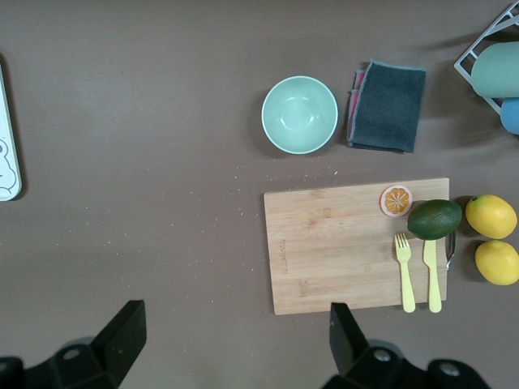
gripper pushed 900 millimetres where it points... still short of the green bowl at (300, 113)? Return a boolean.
False
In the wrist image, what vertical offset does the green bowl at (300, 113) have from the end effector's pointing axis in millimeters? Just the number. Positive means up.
156
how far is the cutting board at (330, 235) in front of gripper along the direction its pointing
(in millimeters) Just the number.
399
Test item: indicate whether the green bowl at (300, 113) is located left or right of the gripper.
right
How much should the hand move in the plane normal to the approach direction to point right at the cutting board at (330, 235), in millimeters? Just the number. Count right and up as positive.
[139, -59]
